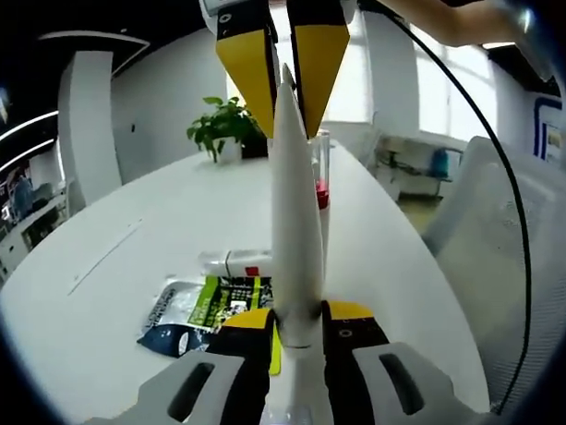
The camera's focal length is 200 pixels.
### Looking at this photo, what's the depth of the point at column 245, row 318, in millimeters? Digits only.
88

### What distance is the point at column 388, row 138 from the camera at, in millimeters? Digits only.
1907

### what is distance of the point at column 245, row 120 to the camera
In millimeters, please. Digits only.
811

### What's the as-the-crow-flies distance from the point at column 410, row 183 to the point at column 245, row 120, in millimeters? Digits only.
2134

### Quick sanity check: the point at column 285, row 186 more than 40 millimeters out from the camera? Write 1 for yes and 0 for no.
1

